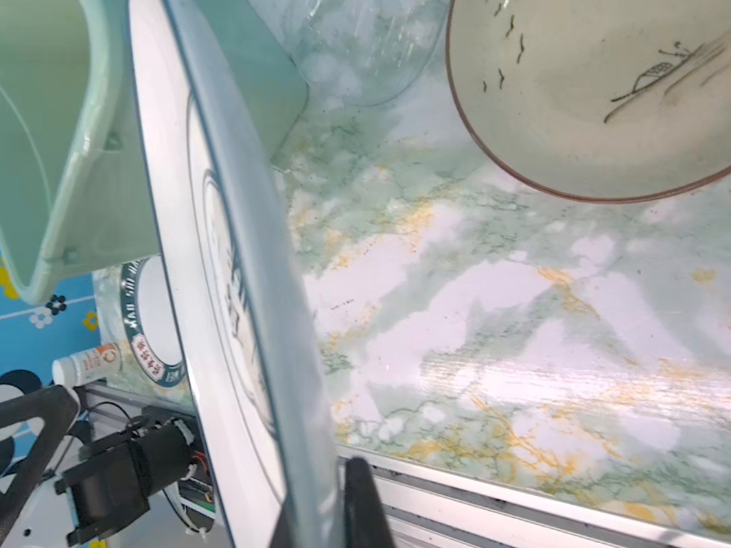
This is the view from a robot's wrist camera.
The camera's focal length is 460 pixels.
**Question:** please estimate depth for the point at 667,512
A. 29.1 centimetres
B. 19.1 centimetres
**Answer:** A

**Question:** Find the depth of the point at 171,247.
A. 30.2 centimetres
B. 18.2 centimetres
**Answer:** B

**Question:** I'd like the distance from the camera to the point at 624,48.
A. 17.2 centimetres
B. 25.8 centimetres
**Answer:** B

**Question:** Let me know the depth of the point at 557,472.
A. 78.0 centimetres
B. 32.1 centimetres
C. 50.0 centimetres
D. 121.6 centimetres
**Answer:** B

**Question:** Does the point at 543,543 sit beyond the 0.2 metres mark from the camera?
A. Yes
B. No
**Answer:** A

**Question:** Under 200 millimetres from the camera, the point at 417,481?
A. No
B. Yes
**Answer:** A

